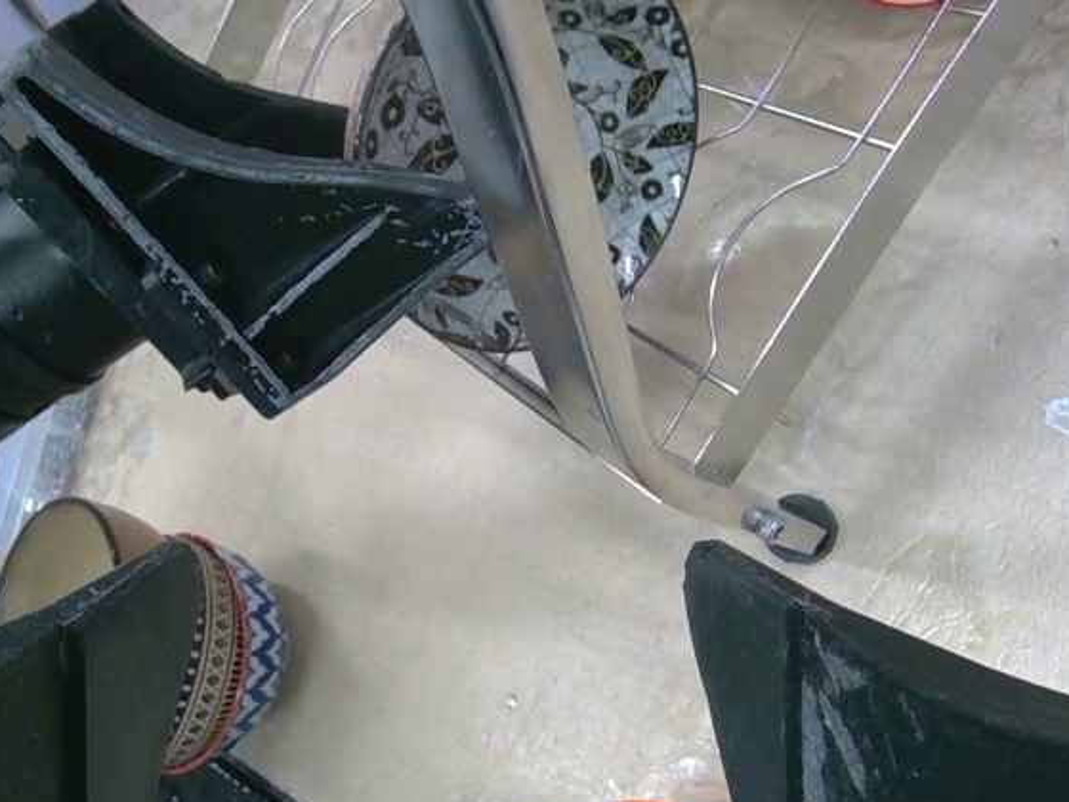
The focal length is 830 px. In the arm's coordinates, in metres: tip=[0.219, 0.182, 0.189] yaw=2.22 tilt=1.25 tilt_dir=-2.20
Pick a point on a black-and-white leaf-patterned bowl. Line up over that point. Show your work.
Black-and-white leaf-patterned bowl: pixel (640, 62)
Spot straight below the gripper: (794, 614)
Offset right in the picture: about 0.000 m
Offset up in the picture: about 0.164 m
Picture right, in the arm's axes = (cos(yaw), sin(yaw)) = (cos(2.22), sin(2.22)) = (-0.605, 0.797)
Picture up, in the arm's axes = (-sin(yaw), cos(yaw)) = (-0.797, -0.605)
Move = offset right * picture right + offset up * picture up = 0.000 * (-0.605, 0.797) + 0.164 * (-0.797, -0.605) = (-0.131, -0.099) m
Goal = tip + move = (0.219, 0.182) + (-0.131, -0.099) = (0.088, 0.083) m
Length of the move = sqrt((-0.131)^2 + (-0.099)^2) = 0.164 m
Lined up already (within 0.02 m)? 0.164 >= 0.02, so no
